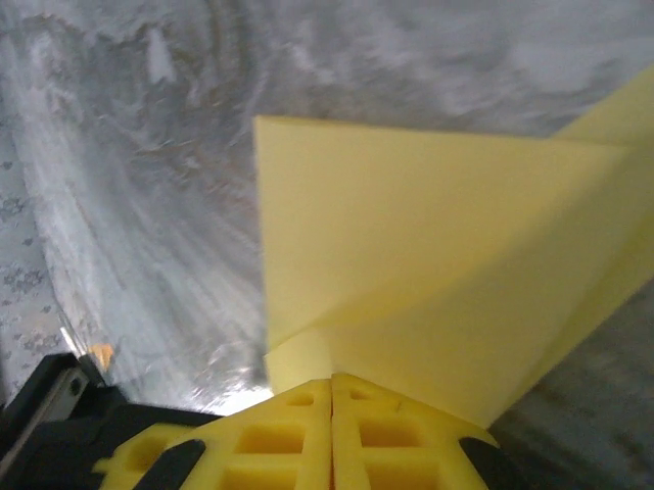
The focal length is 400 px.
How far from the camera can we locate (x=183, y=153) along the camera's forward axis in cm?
13.8

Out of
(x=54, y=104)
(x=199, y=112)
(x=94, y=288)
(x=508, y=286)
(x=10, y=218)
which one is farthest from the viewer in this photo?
(x=10, y=218)

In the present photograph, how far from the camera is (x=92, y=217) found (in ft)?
0.900

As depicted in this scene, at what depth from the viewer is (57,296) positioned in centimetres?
57.5

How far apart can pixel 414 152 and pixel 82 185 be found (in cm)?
28.1

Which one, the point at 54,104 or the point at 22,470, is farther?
the point at 54,104

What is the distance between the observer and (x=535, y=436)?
0.064 m

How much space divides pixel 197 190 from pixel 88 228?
0.207 m

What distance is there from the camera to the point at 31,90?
1.106 feet

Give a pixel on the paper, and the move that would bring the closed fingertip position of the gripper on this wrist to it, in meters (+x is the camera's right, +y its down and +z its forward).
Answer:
[429, 265], offset (0.016, -0.032, -0.028)

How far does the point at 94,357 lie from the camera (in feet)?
1.472

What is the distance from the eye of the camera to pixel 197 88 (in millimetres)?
120

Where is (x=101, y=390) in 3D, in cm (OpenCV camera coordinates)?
(-9.1, 5.8, 15.8)

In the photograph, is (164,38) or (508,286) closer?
(508,286)

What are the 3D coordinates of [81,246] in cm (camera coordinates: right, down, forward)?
(-20.9, 0.1, 33.5)

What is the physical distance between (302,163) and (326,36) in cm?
2.5

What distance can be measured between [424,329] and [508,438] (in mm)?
24

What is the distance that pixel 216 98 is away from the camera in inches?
4.47
